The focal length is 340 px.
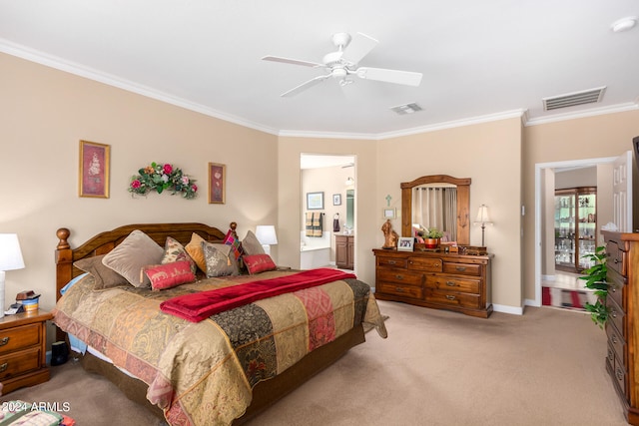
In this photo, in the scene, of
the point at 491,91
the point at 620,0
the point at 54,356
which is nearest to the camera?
the point at 620,0

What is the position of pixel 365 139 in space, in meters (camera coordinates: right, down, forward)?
(0.79, -1.26, 5.78)

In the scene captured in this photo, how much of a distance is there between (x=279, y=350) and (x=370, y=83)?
2802 mm

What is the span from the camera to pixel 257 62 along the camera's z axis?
314 cm

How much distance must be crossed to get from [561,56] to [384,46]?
160cm

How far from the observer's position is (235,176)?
15.6 feet

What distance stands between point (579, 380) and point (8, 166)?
5.04 meters

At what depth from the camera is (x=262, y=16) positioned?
2.43 metres

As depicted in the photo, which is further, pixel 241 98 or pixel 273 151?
pixel 273 151

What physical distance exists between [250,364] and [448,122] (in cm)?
443

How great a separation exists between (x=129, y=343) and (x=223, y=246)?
1588 millimetres

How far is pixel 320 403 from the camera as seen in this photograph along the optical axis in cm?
240

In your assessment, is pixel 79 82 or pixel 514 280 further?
pixel 514 280

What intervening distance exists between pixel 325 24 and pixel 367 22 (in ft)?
1.01

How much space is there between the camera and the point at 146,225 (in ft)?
12.0

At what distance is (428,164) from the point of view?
530 cm

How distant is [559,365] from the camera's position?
3000mm

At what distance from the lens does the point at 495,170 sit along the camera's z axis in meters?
4.72

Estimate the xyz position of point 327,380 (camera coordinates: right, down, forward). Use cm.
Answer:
(7, 136, 273)

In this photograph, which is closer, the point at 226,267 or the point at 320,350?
the point at 320,350

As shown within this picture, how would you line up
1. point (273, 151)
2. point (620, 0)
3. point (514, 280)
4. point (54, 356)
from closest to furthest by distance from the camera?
point (620, 0) < point (54, 356) < point (514, 280) < point (273, 151)

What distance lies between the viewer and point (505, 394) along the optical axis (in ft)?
8.27

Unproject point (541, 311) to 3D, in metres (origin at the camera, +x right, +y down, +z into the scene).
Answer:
(3.07, 1.37, 4.66)
